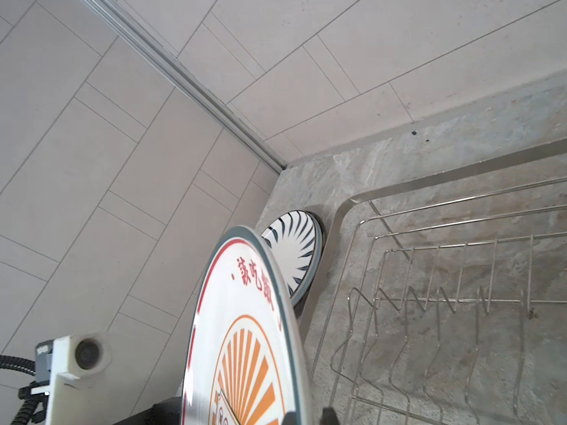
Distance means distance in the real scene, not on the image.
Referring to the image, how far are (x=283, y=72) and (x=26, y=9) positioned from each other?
0.462 meters

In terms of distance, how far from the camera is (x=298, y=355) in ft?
0.322

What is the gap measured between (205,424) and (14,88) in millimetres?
675

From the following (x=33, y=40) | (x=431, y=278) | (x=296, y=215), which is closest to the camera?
(x=431, y=278)

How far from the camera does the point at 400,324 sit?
1.199 ft

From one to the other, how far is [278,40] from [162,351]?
63.3cm

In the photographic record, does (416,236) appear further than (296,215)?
No

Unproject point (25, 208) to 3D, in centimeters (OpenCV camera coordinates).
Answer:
(-45.7, -0.5, 61.0)

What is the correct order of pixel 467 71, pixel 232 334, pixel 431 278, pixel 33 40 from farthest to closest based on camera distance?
1. pixel 33 40
2. pixel 467 71
3. pixel 431 278
4. pixel 232 334

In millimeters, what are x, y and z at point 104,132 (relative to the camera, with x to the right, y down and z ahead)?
(-353, -144, 684)

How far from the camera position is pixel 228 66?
2.224ft

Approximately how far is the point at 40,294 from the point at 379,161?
65.0 centimetres

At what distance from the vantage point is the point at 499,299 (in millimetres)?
296

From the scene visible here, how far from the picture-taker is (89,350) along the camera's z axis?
9.52 inches

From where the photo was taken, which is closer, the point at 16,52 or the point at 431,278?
the point at 431,278

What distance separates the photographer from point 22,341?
0.593m

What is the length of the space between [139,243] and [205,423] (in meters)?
0.577

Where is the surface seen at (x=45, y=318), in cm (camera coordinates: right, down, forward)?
(-43.7, 18.5, 61.3)

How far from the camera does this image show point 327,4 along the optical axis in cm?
47.6

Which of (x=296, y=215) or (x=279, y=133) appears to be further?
(x=279, y=133)

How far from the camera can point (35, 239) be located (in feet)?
2.015

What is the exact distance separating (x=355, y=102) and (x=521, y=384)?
47.3cm

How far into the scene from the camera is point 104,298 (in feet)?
2.183
